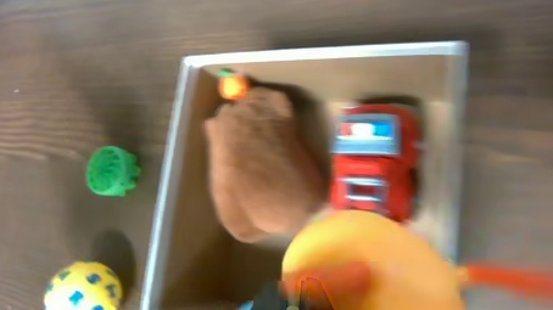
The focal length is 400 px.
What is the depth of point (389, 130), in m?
0.255
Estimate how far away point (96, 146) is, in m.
0.449
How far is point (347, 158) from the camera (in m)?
0.266
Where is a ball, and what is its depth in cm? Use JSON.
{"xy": [82, 297], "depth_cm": 35.2}
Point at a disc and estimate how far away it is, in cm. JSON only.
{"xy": [112, 169], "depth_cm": 40.1}
